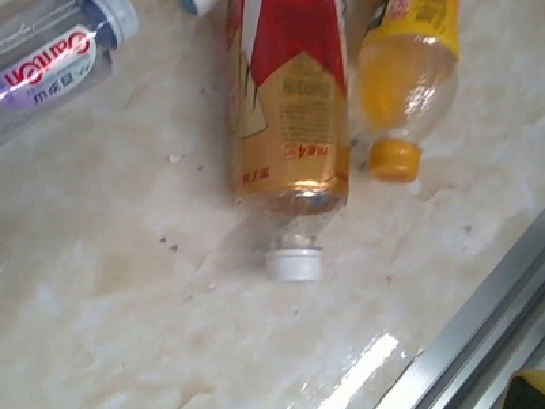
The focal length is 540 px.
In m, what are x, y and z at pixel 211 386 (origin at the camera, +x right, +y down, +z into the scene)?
(-0.035, 0.103, 0.303)

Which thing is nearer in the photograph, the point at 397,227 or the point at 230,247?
the point at 230,247

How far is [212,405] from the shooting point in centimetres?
30.0

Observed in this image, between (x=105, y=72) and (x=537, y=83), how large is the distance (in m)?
0.328

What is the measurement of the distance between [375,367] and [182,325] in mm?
123

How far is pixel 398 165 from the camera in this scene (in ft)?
1.055

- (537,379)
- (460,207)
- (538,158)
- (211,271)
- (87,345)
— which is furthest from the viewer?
(538,158)

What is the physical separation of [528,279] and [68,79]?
0.329 metres

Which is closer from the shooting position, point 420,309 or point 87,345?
point 87,345

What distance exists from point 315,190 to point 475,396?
0.184m

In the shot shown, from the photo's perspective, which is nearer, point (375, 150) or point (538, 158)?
point (375, 150)

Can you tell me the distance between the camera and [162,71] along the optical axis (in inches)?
13.22

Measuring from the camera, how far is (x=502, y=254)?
1.249 feet

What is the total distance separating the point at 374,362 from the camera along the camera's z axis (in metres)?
0.335

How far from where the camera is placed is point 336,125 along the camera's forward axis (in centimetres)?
29.3

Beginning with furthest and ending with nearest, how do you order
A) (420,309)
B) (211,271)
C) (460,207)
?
(460,207)
(420,309)
(211,271)

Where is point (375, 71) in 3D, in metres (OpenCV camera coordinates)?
(0.064, -0.083, 0.336)

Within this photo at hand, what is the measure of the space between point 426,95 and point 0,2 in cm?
26.6

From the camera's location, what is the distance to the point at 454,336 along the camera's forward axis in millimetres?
357

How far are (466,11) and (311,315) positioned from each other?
26.8 cm

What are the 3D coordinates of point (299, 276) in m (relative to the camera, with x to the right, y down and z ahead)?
(0.014, 0.038, 0.285)

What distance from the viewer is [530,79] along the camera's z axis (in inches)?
16.73

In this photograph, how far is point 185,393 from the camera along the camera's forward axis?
297 millimetres
